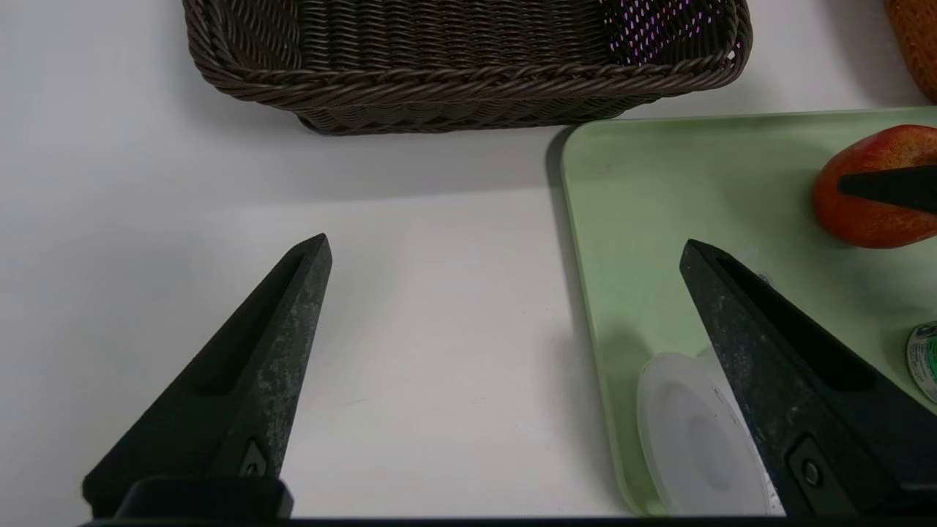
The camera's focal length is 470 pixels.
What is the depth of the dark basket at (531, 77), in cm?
24.5
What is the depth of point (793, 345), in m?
0.085
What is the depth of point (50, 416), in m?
0.261
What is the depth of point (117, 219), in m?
0.295
